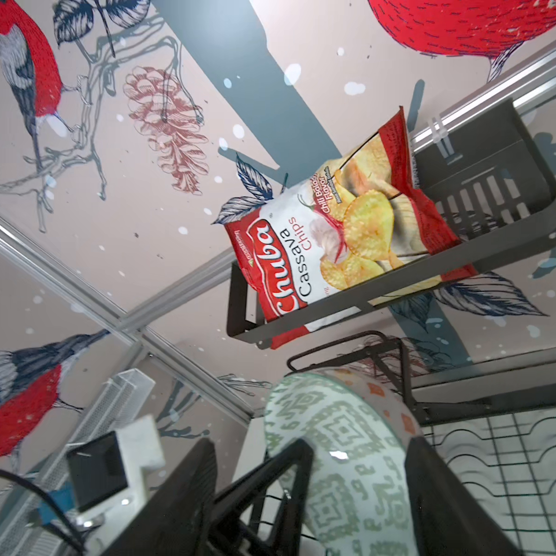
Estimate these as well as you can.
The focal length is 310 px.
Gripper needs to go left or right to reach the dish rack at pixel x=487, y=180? My answer: right.
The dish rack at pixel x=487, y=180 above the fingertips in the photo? Yes.
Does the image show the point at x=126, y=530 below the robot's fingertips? Yes.
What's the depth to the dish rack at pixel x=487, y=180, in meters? 0.335 m, roughly.
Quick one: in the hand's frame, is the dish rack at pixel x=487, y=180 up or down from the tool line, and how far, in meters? Approximately 0.021 m up.
